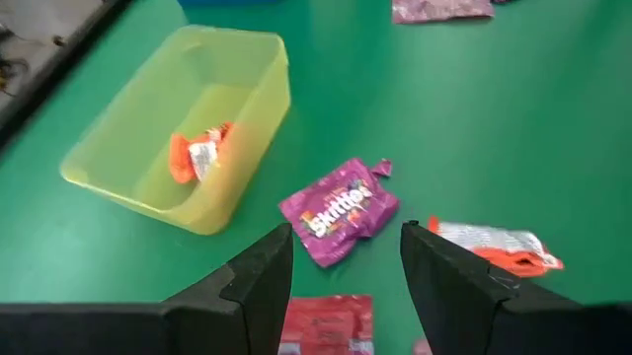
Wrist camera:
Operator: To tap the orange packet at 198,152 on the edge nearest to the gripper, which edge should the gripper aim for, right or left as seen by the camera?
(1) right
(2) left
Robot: 1
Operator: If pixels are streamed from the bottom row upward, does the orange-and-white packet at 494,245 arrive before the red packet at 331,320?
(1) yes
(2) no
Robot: 2
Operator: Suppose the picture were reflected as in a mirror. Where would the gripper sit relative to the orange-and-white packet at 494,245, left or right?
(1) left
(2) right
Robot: 2
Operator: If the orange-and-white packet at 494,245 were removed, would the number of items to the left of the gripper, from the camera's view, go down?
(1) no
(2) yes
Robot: 1
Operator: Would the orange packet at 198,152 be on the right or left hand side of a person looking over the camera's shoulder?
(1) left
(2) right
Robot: 1
